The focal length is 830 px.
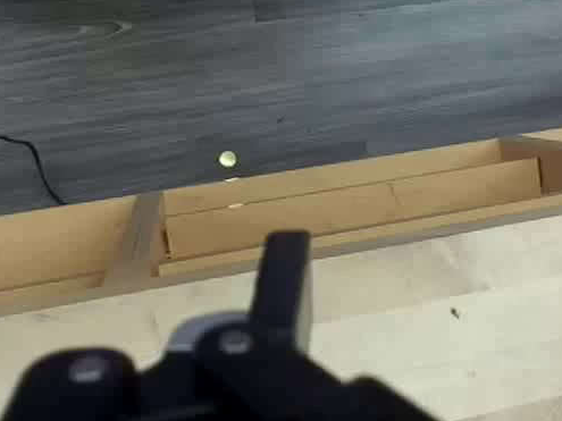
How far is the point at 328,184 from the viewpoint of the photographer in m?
1.451

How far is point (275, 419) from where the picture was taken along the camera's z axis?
0.097 meters

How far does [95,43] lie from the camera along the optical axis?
4.881ft

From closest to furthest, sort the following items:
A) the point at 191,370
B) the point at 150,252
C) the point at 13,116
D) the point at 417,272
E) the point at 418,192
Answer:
the point at 191,370, the point at 417,272, the point at 150,252, the point at 418,192, the point at 13,116

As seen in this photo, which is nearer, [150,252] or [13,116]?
[150,252]

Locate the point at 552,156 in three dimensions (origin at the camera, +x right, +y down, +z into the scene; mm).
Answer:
(422, -85, 1256)

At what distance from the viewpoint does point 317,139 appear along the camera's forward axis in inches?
60.92

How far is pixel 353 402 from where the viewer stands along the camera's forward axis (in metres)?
0.096

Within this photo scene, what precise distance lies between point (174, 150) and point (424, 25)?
1.697 ft

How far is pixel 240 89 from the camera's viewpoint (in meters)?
1.523

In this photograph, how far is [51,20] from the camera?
1.475 m

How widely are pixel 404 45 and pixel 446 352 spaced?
1.038 meters

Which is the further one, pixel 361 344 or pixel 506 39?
pixel 506 39

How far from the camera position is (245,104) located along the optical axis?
60.12 inches

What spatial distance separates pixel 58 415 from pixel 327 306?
0.482 meters

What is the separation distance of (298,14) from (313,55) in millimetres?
79

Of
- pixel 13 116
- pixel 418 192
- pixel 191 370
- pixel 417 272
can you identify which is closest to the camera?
pixel 191 370

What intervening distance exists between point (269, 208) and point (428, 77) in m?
0.448

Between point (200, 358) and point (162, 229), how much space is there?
1.204 meters

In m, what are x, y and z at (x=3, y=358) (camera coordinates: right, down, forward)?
(-0.175, 0.094, 0.560)

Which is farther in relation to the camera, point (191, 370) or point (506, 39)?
point (506, 39)

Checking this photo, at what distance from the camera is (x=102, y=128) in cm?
150.9

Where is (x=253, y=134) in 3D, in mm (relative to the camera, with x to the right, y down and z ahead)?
(-48, -140, 1535)
